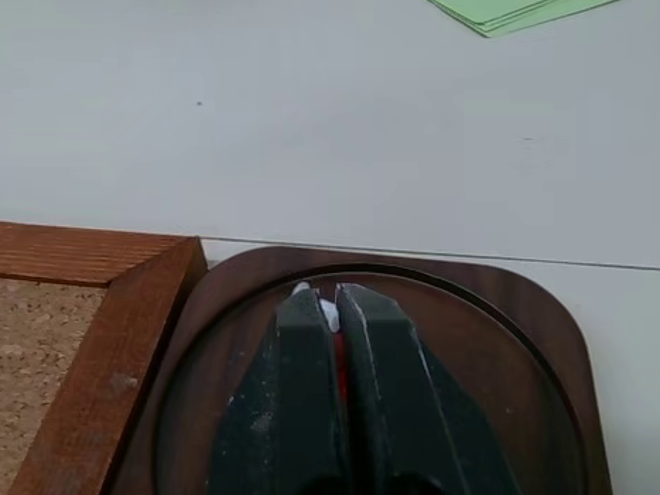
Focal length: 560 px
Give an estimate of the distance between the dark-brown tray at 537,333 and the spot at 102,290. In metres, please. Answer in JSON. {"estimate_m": 0.104}
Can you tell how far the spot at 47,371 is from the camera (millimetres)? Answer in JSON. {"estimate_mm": 121}
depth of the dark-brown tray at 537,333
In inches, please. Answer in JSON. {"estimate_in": 5.1}
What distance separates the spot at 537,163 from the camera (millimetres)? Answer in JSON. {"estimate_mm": 192}
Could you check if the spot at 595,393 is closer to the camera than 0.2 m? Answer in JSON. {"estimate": true}
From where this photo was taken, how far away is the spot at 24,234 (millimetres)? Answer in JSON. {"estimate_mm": 147}
